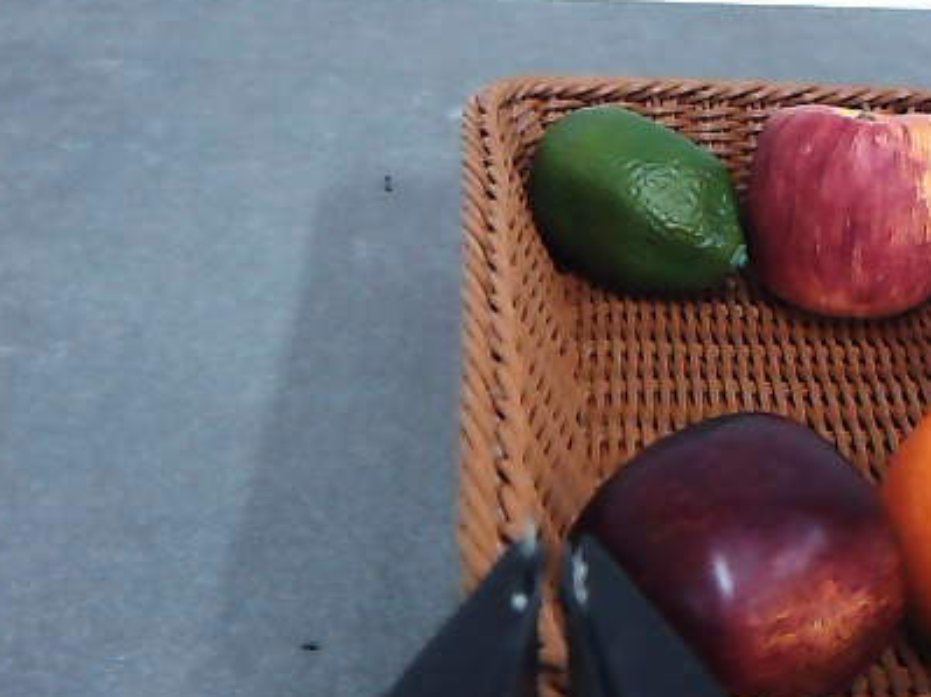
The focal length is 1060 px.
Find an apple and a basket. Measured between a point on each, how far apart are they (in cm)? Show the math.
Apple: at (852, 192), depth ≈ 33.0 cm
Basket: at (577, 371), depth ≈ 33.3 cm
Gap in the image plane ≈ 10.2 cm
Depth gap = 33.3 - 33.0 = 0.3 cm
Distance = √(gap in the image plane² + depth gap²) = √(10.2² + 0.3²) = 10.2 cm
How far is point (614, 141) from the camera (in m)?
0.36
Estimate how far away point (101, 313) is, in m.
0.36
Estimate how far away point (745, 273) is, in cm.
38.2
